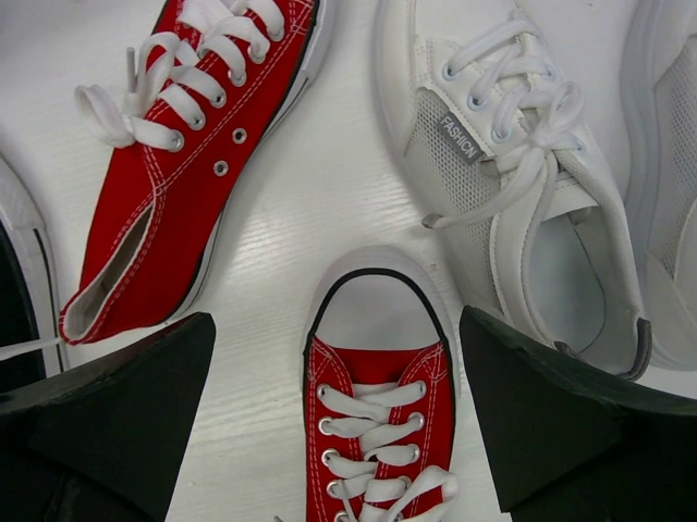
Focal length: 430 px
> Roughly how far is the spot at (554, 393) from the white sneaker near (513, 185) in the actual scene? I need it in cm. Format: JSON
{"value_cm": 11.6}
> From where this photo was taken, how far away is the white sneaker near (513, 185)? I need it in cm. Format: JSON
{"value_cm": 17.7}
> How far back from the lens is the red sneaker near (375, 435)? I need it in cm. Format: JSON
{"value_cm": 21.3}
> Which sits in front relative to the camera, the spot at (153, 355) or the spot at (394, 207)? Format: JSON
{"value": "spot at (153, 355)"}
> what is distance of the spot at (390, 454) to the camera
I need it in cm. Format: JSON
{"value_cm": 21.0}
